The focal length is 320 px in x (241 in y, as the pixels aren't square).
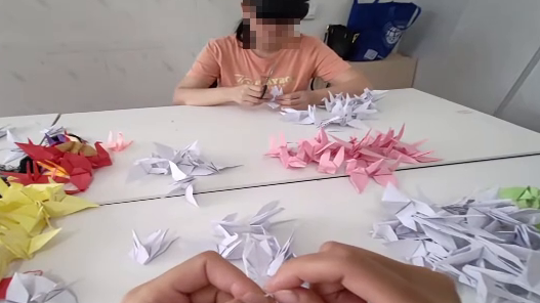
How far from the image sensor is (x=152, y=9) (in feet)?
6.060

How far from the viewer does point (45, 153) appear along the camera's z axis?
0.595 metres

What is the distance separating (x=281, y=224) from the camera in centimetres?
49.8

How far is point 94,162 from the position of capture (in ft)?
2.090

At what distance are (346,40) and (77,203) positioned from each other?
196.1 cm

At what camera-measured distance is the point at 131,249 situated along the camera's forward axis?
430mm

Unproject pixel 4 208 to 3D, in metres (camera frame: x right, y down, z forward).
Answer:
(-0.414, 0.115, 0.455)

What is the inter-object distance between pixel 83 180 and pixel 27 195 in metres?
0.110

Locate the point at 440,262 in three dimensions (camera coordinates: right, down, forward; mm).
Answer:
(208, 181, 396)

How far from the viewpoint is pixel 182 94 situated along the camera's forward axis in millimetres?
1142

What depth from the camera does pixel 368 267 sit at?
0.131m

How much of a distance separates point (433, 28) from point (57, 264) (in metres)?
2.307

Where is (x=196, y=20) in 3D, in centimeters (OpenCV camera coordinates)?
(-42.0, -94.6, 194.1)

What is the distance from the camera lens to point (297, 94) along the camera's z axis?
1.048 metres

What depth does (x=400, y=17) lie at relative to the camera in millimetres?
1906

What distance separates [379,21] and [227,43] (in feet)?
3.600
